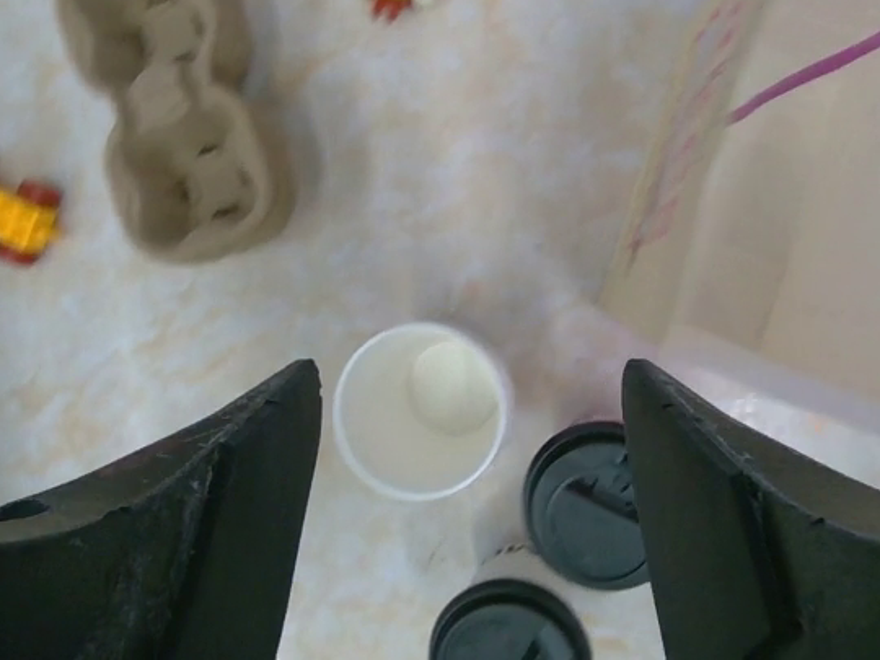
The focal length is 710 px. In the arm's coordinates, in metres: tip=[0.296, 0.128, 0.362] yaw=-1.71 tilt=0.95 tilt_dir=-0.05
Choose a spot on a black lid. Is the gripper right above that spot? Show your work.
Black lid: at (577, 489)
Where the gripper would land: (540, 342)
Error right in the picture ≈ 0.025 m
Error up in the picture ≈ -0.075 m
Picture right, in the arm's axes = (cos(yaw), sin(yaw)) = (cos(-1.71), sin(-1.71)) = (-0.139, -0.990)
Picture up, in the arm's axes = (-sin(yaw), cos(yaw)) = (0.990, -0.139)
Move = error right * picture right + error up * picture up = 0.025 * (-0.139, -0.990) + (-0.075) * (0.990, -0.139) = (-0.078, -0.014) m
Target = tip + move = (0.296, 0.128) + (-0.078, -0.014) = (0.218, 0.114) m
Distance to move = sqrt((-0.078)^2 + (-0.014)^2) = 0.079 m
Lined up (within 0.02 m)? 0.079 >= 0.02, so no
